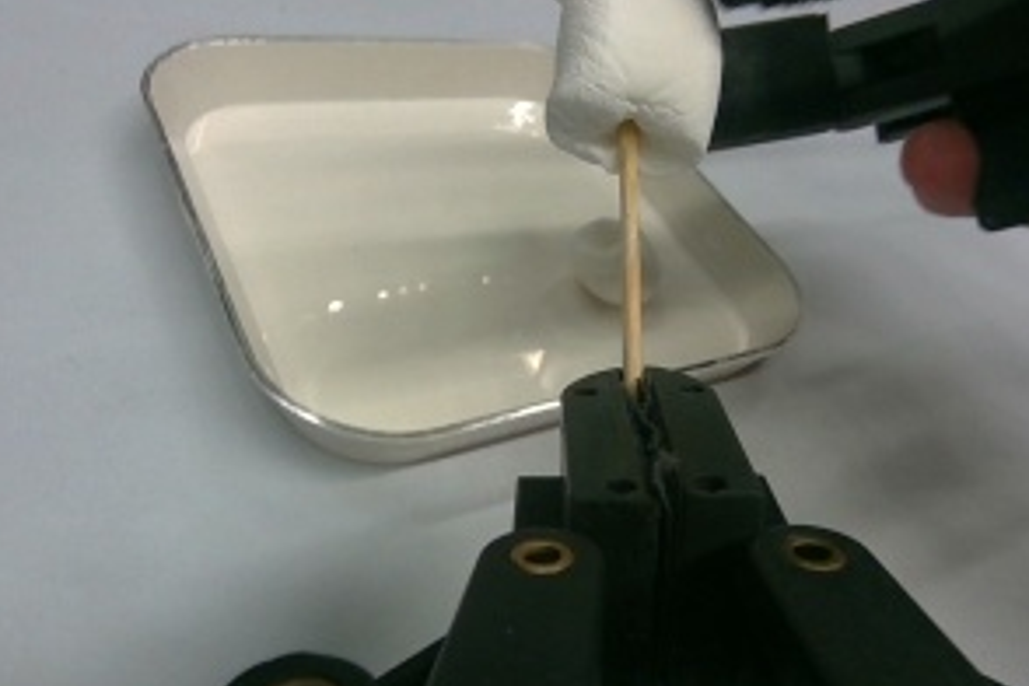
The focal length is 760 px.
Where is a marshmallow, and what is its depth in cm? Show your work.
Pixel: (631, 75)
Edges: (554, 82), (719, 82)
Span in the image = 719 - 554 = 165 px
Real span ≈ 3.2 cm
Depth = focal length × real span / span in the image = 760 × 3.2 / 165 = 14.7 cm
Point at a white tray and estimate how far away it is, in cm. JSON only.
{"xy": [250, 362], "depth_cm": 15.0}
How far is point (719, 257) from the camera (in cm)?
23.5
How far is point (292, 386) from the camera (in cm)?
17.0
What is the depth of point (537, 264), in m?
0.220
